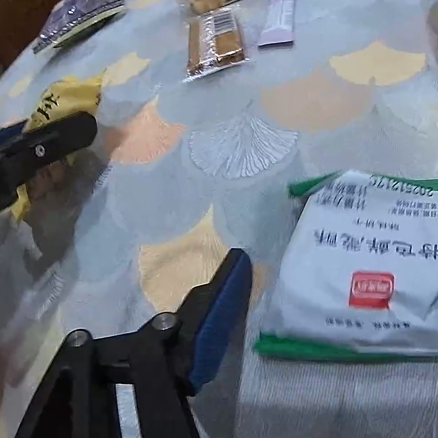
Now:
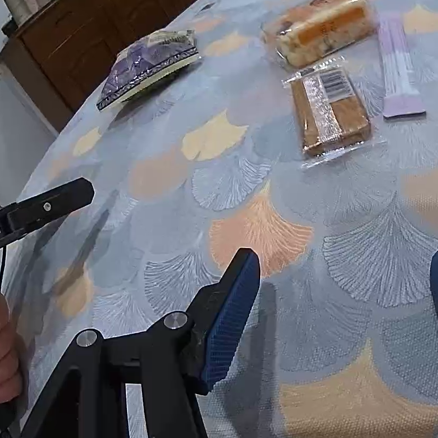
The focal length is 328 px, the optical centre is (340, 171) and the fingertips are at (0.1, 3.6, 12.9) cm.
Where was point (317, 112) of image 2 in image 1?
[203, 43]
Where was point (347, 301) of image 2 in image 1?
[200, 176]
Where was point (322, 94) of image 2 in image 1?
[211, 29]
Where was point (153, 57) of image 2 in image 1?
[85, 7]
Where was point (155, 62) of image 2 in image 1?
[86, 11]
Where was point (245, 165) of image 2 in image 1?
[143, 86]
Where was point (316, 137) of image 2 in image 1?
[198, 60]
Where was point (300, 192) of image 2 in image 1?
[179, 101]
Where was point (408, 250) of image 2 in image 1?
[253, 137]
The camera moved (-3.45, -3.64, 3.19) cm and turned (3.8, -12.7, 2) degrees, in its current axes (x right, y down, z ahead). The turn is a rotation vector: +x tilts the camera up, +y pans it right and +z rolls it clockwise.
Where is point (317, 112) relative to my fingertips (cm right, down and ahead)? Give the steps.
In image 1: (203, 43)
Lens distortion: too large to triangulate
Depth by eye ~ 17.6 cm
Right of the camera = (x - centre x) * depth / focal length = (317 - 340) * 17.6 / 328 = -1.2 cm
Down from the camera = (y - centre y) * depth / focal length = (112 - 171) * 17.6 / 328 = -3.2 cm
From the fingertips = (right, down, depth) - fingertips = (-1.2, -3.2, 17.6) - (0.1, 3.6, 12.9) = (-1.3, -6.8, 4.7) cm
If I closed now, would that point be between the fingertips? no
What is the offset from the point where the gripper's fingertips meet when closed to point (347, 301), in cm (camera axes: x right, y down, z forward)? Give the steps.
In image 1: (200, 176)
Lens distortion: too large to triangulate
Depth by eye ~ 11.9 cm
Right of the camera ~ 0.3 cm
Down from the camera ~ 5.0 cm
From the fingertips = (right, down, depth) - fingertips = (0.3, 5.0, 11.9) - (0.1, 3.6, 12.9) = (0.2, 1.4, -1.0) cm
If I closed now, would that point be between the fingertips? maybe
